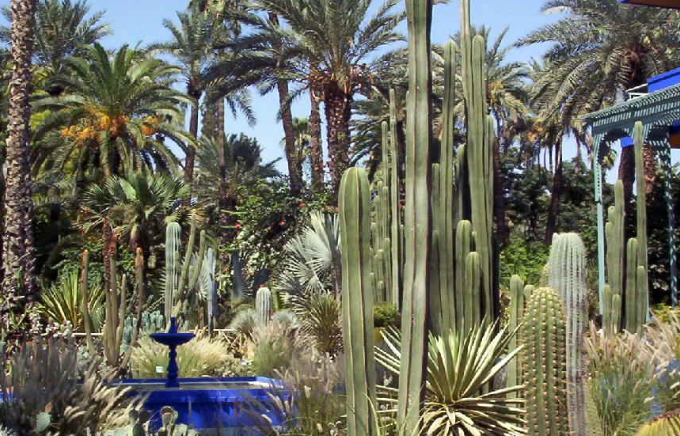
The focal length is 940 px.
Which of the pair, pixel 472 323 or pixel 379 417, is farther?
pixel 472 323

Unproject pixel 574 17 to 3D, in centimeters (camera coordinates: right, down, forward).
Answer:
(623, -532, 2491)

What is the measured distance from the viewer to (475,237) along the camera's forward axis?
814 centimetres

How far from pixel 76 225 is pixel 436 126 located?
1151 centimetres

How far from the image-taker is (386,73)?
23047 millimetres

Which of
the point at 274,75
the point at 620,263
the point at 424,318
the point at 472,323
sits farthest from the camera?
the point at 274,75

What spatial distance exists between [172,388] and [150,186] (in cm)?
1600

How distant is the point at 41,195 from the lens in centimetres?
3163

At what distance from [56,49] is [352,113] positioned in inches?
497

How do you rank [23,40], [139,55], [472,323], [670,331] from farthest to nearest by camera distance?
[139,55], [23,40], [670,331], [472,323]

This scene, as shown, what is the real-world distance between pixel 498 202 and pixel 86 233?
39.3 feet

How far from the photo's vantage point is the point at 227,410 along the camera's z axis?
9.04 meters

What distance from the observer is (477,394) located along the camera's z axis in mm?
7121

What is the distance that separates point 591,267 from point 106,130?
49.5 feet

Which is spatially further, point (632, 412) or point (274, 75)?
point (274, 75)

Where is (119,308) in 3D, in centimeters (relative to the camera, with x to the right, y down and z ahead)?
(-334, 138, 1421)

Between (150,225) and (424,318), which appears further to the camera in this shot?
(150,225)

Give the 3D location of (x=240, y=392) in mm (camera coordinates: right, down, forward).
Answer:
(-952, 1670, 8934)

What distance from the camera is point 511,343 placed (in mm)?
7462

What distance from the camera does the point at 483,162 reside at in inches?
334

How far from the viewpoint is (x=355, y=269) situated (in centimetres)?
589

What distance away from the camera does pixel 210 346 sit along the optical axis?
15398mm

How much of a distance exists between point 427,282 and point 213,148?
32.9 meters
